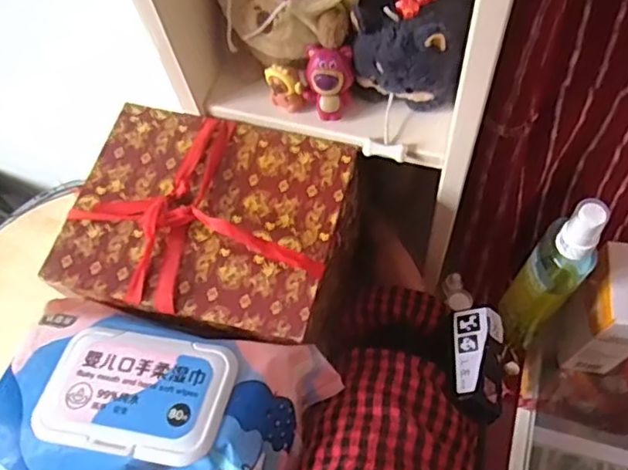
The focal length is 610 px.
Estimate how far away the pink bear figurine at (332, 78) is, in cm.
37.1
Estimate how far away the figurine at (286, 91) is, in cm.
37.8
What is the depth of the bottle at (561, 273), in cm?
43.9
